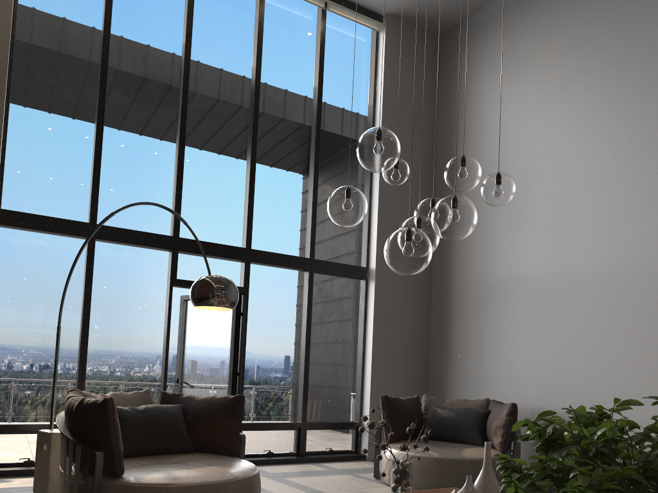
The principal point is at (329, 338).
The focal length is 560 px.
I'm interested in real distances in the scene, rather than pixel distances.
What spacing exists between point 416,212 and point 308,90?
446cm

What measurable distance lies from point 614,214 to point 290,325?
3755mm

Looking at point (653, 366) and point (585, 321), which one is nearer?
point (653, 366)

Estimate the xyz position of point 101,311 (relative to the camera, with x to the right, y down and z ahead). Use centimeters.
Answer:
(-238, -28, 590)

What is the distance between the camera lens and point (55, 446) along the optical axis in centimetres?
453

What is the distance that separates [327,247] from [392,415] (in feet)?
8.27

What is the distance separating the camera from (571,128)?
6.03 m

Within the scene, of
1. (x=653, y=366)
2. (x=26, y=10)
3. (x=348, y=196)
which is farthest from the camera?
(x=26, y=10)

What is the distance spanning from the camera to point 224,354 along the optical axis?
6692 mm

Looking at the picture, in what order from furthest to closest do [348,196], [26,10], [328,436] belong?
[328,436]
[26,10]
[348,196]

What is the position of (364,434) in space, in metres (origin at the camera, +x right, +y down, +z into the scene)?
(0.46, 1.26, 7.30)

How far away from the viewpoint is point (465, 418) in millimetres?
5990

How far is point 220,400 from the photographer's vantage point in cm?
461

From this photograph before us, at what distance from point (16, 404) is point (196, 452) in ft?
7.13

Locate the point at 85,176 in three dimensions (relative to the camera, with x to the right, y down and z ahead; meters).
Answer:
(-2.53, -1.69, 5.86)

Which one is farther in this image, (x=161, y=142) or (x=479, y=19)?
(x=479, y=19)

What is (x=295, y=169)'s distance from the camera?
711cm

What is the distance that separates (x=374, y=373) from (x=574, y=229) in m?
2.90

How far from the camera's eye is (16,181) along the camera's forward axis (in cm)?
553

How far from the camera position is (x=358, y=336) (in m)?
7.51

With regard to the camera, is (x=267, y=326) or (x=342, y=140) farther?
(x=342, y=140)

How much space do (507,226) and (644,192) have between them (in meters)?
1.65

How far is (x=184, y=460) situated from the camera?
163 inches
